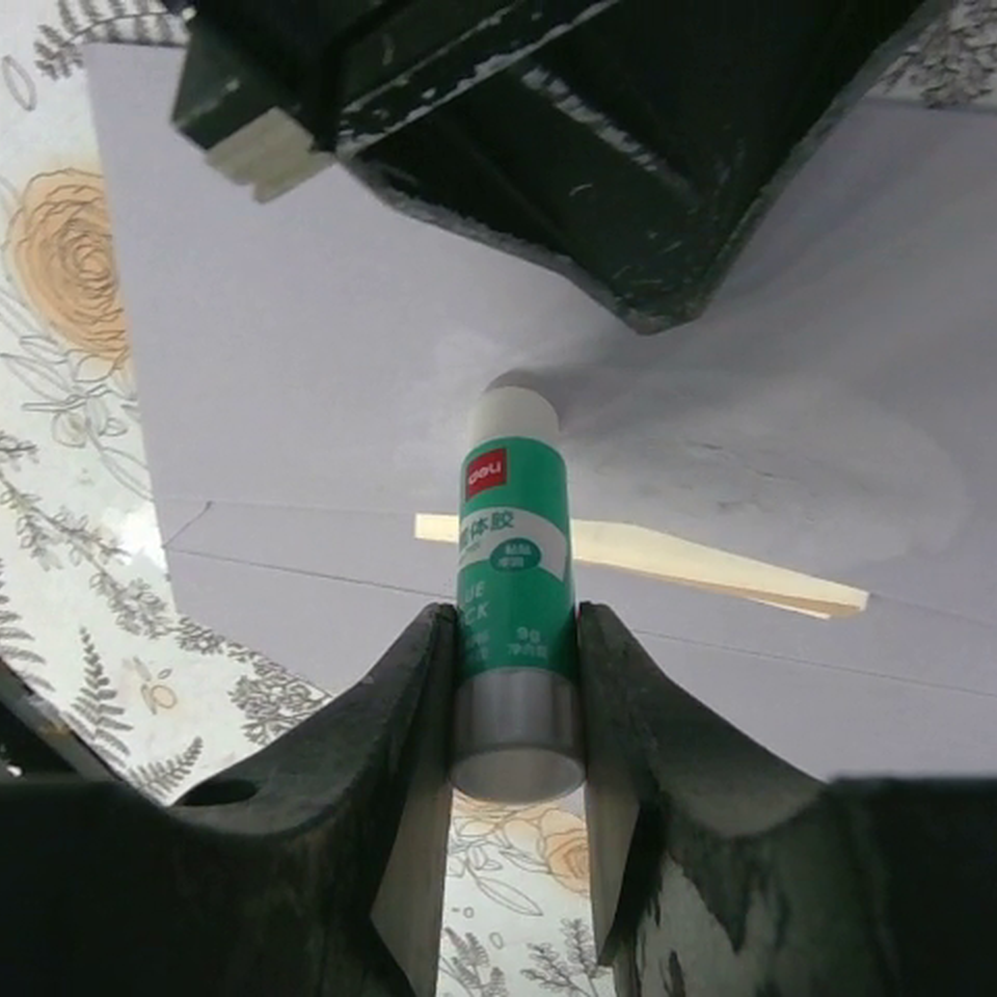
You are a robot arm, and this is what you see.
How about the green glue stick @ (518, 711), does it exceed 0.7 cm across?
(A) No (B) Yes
(B)
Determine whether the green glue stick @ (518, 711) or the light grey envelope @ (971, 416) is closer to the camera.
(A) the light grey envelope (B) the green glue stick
(B)
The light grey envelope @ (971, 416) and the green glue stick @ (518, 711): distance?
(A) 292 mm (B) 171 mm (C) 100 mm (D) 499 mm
(C)
